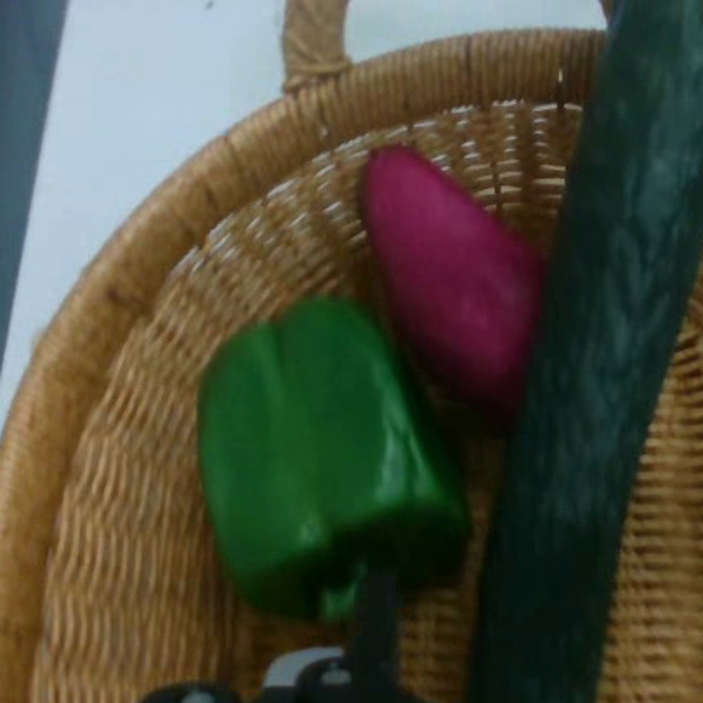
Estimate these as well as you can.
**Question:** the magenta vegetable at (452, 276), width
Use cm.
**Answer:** I'd put it at 4.2 centimetres.

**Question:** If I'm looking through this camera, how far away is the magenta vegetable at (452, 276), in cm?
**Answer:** 28.8 centimetres, roughly.

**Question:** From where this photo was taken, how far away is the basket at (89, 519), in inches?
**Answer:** Estimated at 11.5 inches.

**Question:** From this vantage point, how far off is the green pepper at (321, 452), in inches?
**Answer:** Estimated at 10.7 inches.

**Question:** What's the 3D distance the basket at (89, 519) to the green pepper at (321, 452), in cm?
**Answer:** Roughly 7.2 centimetres.

